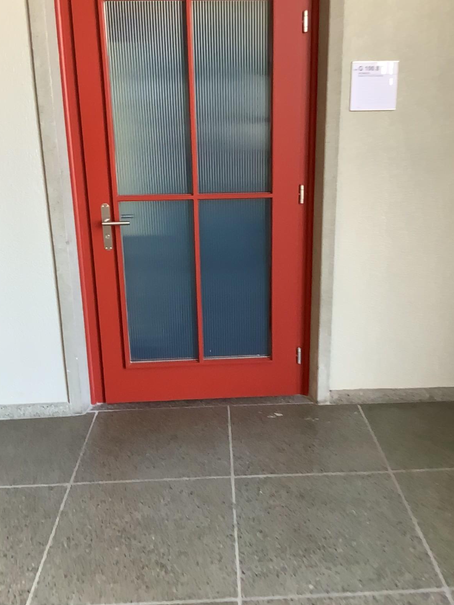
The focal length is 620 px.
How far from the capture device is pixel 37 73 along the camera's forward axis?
9.00ft

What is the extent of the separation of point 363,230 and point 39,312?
165 centimetres

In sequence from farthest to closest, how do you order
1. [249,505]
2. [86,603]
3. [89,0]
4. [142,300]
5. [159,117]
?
[142,300], [159,117], [89,0], [249,505], [86,603]

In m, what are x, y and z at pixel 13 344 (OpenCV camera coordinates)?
(-1.07, 0.21, 3.14)

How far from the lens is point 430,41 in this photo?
2759mm

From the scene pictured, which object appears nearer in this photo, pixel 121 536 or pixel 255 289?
pixel 121 536

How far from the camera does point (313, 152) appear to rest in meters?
2.94

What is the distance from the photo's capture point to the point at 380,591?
6.75ft

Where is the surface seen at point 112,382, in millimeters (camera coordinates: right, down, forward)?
(-601, 421, 3294)

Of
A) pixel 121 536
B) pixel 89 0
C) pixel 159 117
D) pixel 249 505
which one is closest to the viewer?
pixel 121 536

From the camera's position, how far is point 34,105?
2779 mm

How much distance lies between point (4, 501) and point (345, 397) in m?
1.74

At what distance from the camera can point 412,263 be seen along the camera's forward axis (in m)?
3.10

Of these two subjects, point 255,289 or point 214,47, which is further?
point 255,289

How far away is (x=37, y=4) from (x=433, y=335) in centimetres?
247

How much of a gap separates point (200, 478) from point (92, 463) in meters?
0.50

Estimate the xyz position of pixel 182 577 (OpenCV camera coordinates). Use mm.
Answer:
(-150, 935, 2140)

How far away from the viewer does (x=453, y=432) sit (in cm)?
298

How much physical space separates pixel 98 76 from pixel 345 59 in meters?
1.14

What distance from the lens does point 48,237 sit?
298 centimetres

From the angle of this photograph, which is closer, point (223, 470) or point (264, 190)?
point (223, 470)

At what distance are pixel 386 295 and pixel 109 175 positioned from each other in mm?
1506

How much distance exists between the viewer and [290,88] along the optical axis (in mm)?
2875
